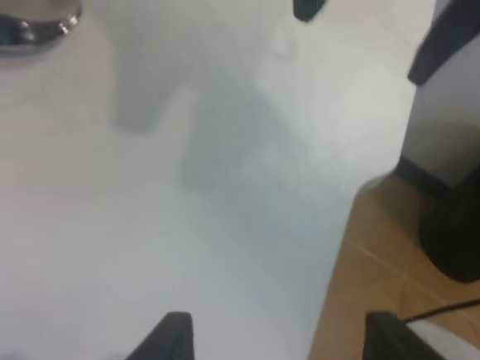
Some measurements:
To aim directly at the stainless steel teapot, the end effector must shift, in its own camera frame, up.
The stainless steel teapot lies to the gripper's left.
Looking through the camera, the stainless steel teapot is about 25.1 cm away.
